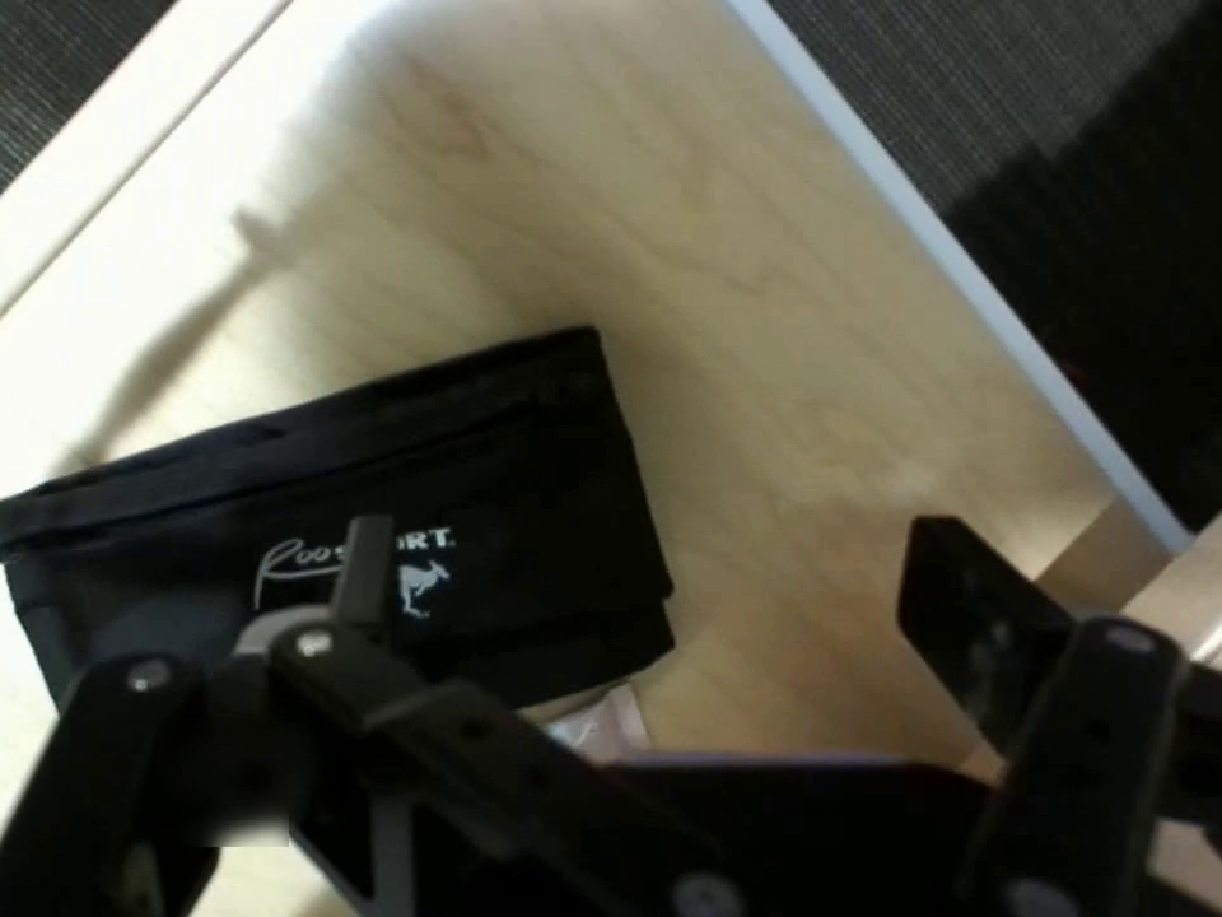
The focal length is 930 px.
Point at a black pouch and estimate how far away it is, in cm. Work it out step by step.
Position in the image: (175, 543)
Edges: (39, 660), (642, 489)
Span in the image = sqrt((642 - 39)^2 + (660 - 489)^2) = 627 px
Physical span: about 16.3 cm
Depth = focal length * physical span / span in the image = 930 * 16.3 / 627 = 24.2 cm
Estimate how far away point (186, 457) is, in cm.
25.0
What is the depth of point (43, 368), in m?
0.248
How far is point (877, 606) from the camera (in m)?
0.289
